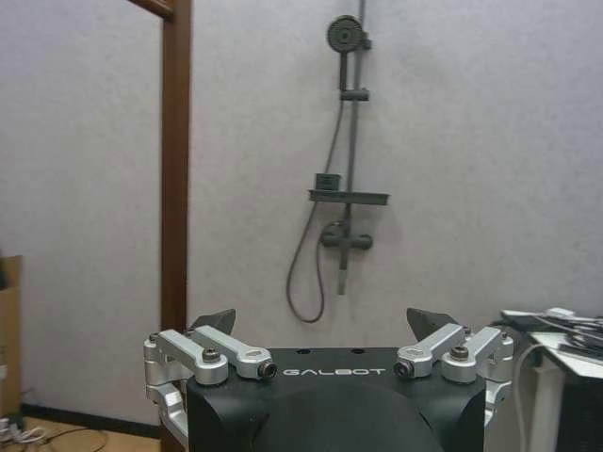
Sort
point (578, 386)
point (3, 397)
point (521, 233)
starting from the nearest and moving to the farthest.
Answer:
point (578, 386)
point (521, 233)
point (3, 397)

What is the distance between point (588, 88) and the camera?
49.37 inches

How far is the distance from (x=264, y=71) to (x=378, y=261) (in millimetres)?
859

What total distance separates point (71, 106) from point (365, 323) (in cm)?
154.8

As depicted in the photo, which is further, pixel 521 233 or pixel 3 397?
pixel 3 397

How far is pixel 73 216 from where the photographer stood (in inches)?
64.38

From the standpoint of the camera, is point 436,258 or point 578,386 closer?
point 578,386

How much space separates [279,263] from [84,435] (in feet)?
3.90

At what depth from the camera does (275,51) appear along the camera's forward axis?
4.661 ft

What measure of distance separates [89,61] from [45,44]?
22.2 centimetres

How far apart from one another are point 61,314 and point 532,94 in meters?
2.13

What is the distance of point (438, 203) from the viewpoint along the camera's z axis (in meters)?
1.37

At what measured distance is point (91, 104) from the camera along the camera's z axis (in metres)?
1.57

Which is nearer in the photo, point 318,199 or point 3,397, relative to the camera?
point 318,199

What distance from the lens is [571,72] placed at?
1258 millimetres

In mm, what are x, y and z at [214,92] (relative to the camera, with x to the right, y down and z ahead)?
(-356, -555, 1477)

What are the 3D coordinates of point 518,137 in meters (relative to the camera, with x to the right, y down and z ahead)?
(0.763, -0.332, 1.304)

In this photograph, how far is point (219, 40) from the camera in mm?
1454

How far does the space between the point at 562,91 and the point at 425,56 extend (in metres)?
0.48

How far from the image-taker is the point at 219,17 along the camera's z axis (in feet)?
4.75

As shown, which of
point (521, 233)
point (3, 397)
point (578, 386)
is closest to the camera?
point (578, 386)

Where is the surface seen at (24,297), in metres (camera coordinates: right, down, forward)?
(-1.307, 0.307, 1.717)

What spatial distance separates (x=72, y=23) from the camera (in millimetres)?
1556
